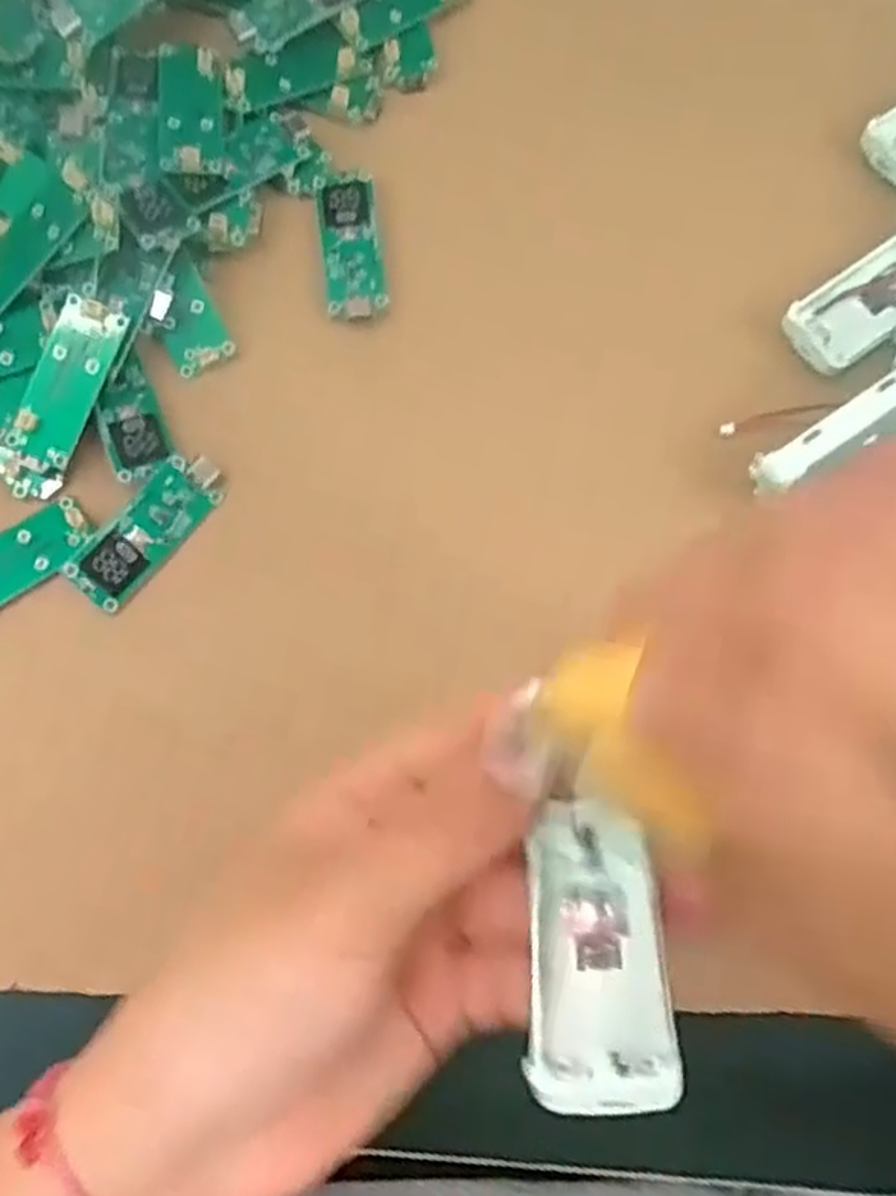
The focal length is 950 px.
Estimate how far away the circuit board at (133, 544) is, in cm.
27.4
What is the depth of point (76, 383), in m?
0.271
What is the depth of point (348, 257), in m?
0.292
